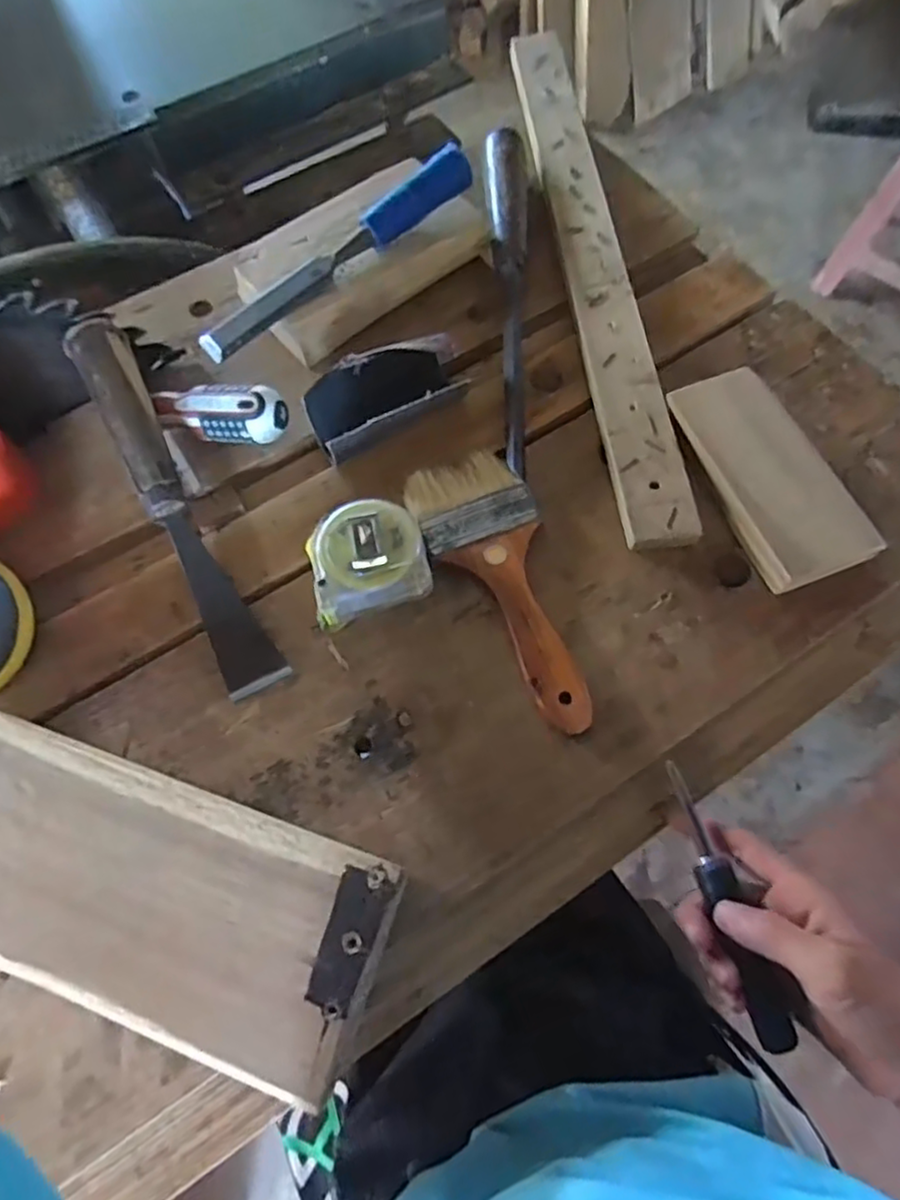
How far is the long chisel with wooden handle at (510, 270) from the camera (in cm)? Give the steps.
Edges: (497, 129), (524, 480)
Actual span across the view: about 25.0 cm
Apparent span = sqrt((524 - 497)^2 + (480 - 129)^2) = 352 px
Focal length: about 660 px
Distance = focal length * actual span / apparent span = 660 * 25.0 / 352 = 46.9 cm
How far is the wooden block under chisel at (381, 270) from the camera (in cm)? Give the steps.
Edges: (271, 329), (471, 191)
Actual span across the view: about 17.5 cm
Apparent span = sqrt((471 - 271)^2 + (329 - 191)^2) = 243 px
Distance = focal length * actual span / apparent span = 660 * 17.5 / 243 = 47.5 cm
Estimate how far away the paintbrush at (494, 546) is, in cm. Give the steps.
Edges: (443, 466), (586, 732)
Actual span across the view: about 17.7 cm
Apparent span = sqrt((586 - 443)^2 + (732 - 466)^2) = 302 px
Distance = focal length * actual span / apparent span = 660 * 17.7 / 302 = 38.7 cm
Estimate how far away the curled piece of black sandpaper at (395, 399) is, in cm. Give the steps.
Edges: (309, 422), (448, 344)
Actual span across the view: about 10.3 cm
Apparent span = sqrt((448 - 309)^2 + (422 - 344)^2) = 159 px
Distance = focal length * actual span / apparent span = 660 * 10.3 / 159 = 42.8 cm
